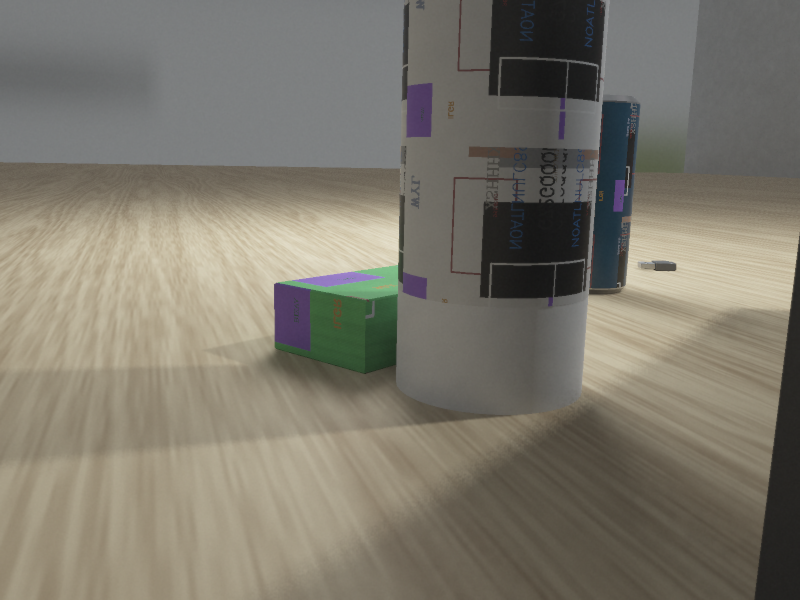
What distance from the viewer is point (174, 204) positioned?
4.194ft

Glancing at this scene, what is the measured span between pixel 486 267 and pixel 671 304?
0.270 metres

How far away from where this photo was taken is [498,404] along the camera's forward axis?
0.272 metres

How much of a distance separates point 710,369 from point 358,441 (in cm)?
18.1

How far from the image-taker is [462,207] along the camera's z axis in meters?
0.262

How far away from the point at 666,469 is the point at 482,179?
11.1cm

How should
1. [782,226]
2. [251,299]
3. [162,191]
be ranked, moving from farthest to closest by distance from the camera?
1. [162,191]
2. [782,226]
3. [251,299]

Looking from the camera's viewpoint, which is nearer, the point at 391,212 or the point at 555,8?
the point at 555,8

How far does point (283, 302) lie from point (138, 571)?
191 mm

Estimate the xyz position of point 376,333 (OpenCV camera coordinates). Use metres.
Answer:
(-0.010, 0.014, 0.321)

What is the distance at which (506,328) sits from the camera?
267mm

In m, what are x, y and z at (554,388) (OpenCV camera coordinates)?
(0.057, 0.033, 0.278)

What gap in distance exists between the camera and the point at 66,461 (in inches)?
8.84

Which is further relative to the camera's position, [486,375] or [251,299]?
[251,299]

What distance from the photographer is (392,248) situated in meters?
0.748

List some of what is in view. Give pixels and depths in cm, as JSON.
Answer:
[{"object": "plug", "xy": [658, 265], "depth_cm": 63.4}]

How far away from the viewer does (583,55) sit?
0.844 feet

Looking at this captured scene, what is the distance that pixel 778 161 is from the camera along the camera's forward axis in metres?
4.789
